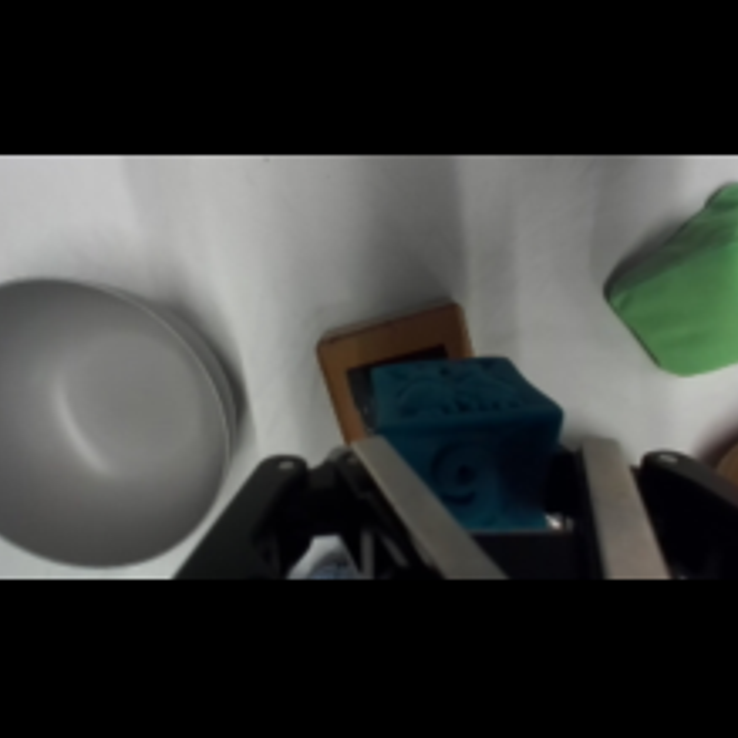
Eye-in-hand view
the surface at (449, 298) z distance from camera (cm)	26.7
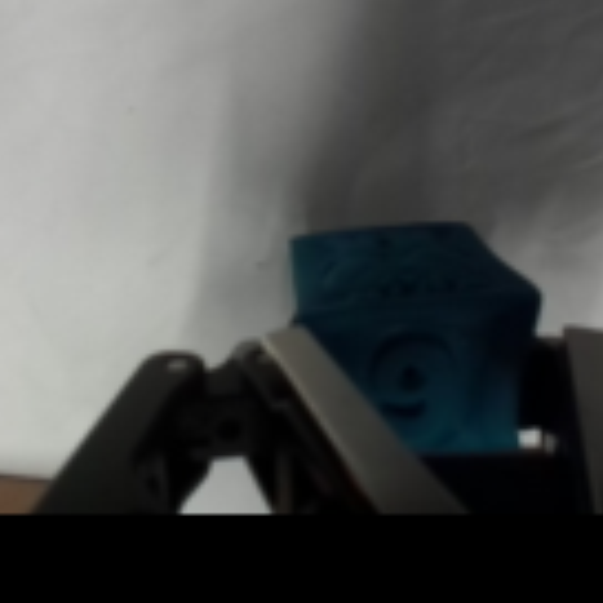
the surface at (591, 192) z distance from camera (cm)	18.7
